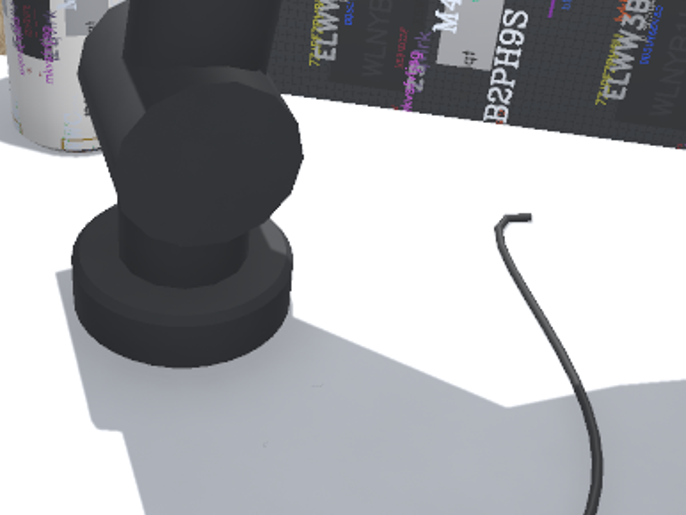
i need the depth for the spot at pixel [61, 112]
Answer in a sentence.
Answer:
In this image, the depth of the spot at pixel [61, 112] is roughly 68.3 cm.
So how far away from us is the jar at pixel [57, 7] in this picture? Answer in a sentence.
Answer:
Relative to the camera, the jar at pixel [57, 7] sits at a depth of 64.1 cm.
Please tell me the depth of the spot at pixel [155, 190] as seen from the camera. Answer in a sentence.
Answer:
The image puts the spot at pixel [155, 190] at a depth of 49.9 cm.
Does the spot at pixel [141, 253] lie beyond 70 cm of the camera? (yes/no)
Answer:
no
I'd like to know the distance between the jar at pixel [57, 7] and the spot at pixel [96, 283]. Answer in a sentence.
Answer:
Between the jar at pixel [57, 7] and the spot at pixel [96, 283], the distance is 18.2 cm.
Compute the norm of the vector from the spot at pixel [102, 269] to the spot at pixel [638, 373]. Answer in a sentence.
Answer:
Between the spot at pixel [102, 269] and the spot at pixel [638, 373], the distance is 28.1 cm.
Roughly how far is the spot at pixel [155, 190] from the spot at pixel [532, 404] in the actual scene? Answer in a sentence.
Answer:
The Euclidean distance from the spot at pixel [155, 190] to the spot at pixel [532, 404] measures 21.6 cm.
